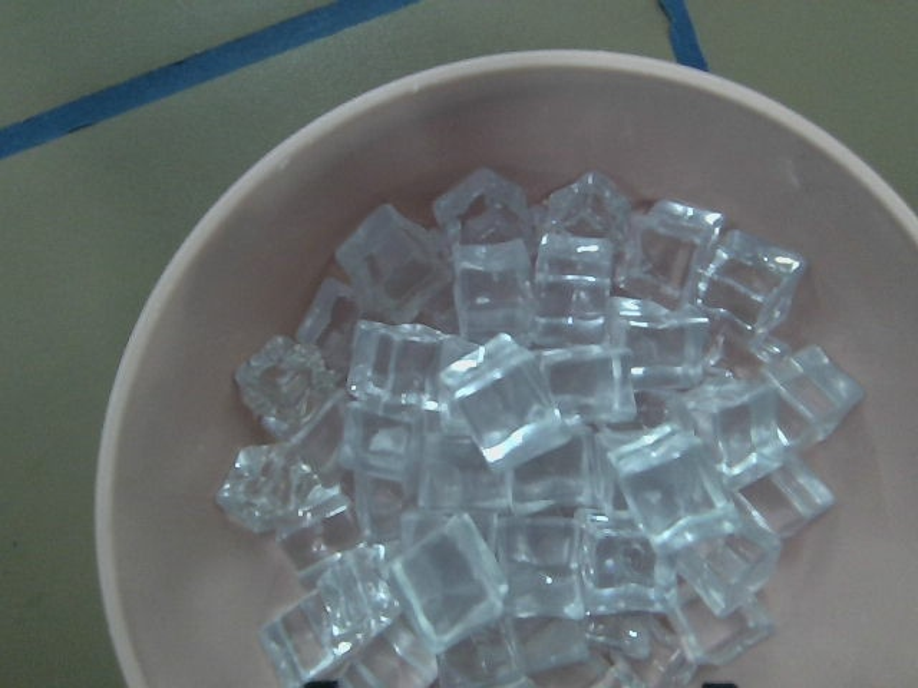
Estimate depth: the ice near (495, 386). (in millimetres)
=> 149 millimetres
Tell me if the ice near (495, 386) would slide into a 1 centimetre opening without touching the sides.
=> no
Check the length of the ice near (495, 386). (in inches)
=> 1.1 inches
